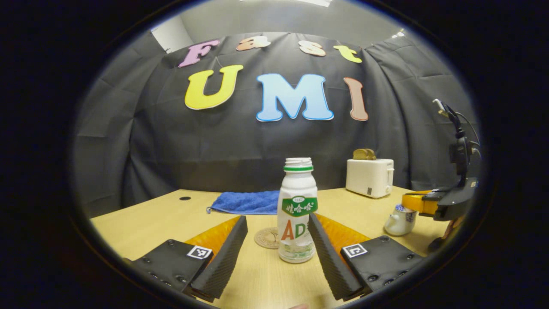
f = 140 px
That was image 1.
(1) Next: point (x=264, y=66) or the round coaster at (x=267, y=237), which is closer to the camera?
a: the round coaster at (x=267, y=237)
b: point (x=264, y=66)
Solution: a
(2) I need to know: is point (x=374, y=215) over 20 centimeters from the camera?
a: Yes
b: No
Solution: a
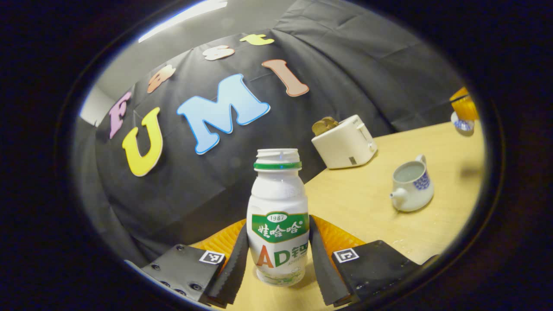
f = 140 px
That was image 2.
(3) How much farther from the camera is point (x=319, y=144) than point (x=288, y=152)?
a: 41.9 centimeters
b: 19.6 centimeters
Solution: a
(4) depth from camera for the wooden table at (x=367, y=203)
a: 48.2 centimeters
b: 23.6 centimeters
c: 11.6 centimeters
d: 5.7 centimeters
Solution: b
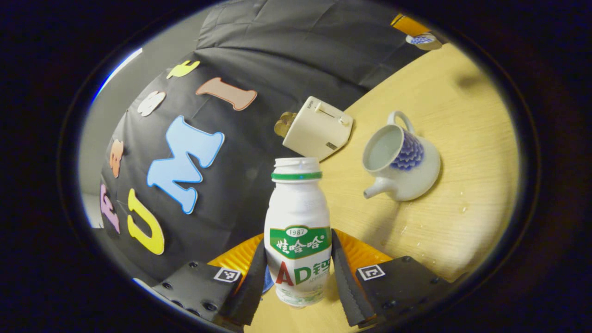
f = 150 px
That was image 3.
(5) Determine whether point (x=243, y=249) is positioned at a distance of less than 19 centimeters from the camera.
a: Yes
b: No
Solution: a
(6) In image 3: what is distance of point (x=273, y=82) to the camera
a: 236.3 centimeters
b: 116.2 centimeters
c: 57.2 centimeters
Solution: c
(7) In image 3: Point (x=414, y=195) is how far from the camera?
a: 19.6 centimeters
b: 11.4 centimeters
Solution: b
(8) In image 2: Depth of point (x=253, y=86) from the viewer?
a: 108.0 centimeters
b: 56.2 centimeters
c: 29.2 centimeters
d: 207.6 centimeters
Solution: b
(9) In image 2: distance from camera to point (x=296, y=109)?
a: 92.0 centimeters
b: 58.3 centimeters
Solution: b
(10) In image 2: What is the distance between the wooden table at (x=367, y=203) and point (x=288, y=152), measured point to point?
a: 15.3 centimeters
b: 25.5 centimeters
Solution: b
